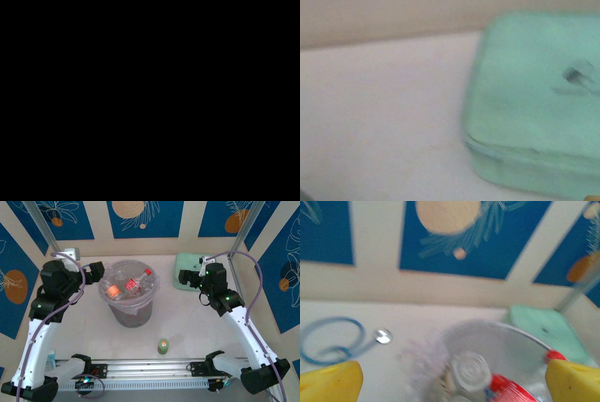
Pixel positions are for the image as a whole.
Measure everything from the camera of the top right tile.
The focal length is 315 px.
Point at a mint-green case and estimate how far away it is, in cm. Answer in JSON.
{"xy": [573, 106], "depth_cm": 34.6}
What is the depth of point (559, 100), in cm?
35.4
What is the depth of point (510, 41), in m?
0.42
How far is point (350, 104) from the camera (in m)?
0.56
